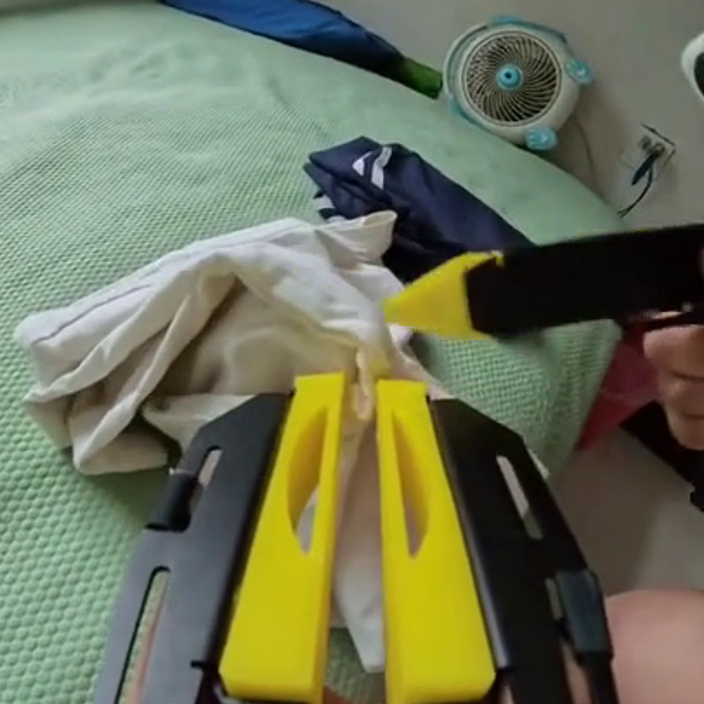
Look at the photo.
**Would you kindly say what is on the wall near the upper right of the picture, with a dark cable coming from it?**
It is an electrical outlet with a plug in it.

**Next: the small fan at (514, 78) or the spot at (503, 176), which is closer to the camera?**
The spot at (503, 176) is closer to the camera.

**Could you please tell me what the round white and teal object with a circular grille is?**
It is an electric fan.

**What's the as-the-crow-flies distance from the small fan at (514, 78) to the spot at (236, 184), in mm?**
The distance is about 841 mm.

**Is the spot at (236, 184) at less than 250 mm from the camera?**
no

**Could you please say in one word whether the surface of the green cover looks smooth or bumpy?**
Bumpy

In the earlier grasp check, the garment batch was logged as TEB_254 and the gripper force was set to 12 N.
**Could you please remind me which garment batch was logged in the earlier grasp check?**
Batch TEB_254

